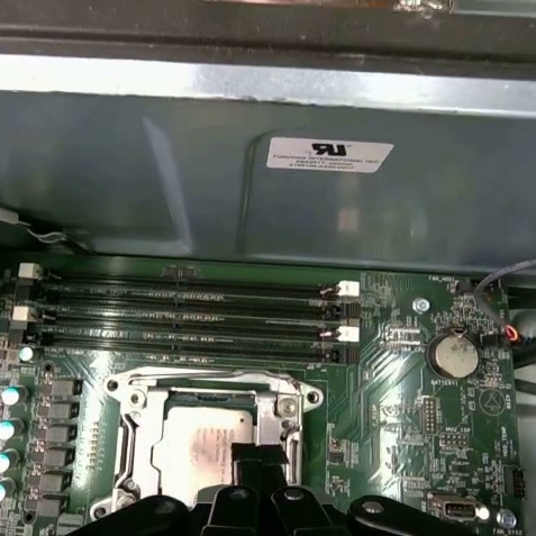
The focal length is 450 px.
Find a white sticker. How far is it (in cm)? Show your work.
Pixel: (300, 154)
Edges: (269, 152), (386, 158)
Span in pixels = √((386 − 269)² + (158 − 152)²) = 117 px
Actual span ≈ 3.0 cm
Depth = focal length × actual span ÷ span in pixels = 450 × 3.0 ÷ 117 = 11.5 cm
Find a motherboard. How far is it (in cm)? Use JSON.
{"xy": [75, 387], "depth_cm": 20.6}
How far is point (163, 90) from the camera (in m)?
0.08
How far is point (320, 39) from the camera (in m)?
0.08
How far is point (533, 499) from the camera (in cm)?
21.1
